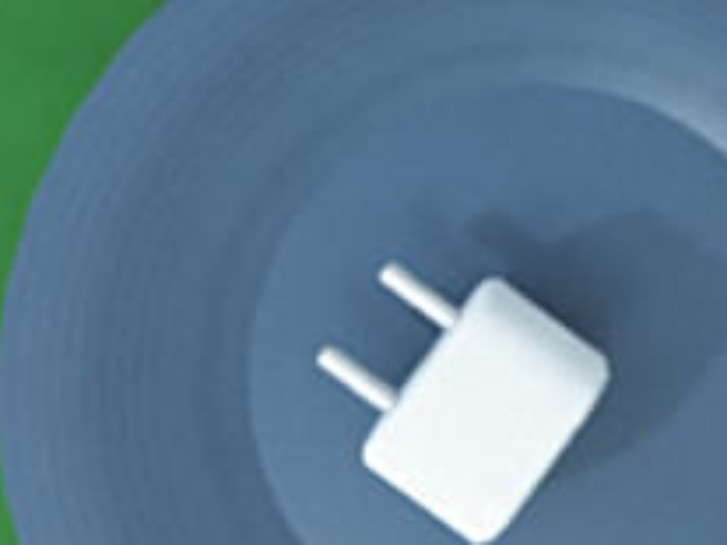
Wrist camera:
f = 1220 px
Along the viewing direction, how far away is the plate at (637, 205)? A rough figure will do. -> Roughly 9 inches
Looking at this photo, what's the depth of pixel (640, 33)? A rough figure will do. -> Roughly 9 inches
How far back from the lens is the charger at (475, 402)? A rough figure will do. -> Roughly 9 inches
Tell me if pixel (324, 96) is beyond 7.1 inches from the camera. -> Yep
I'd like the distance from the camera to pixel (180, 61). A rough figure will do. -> Roughly 9 inches
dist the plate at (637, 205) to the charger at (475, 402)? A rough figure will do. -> Roughly 2 inches
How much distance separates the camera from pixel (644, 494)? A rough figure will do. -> Roughly 10 inches
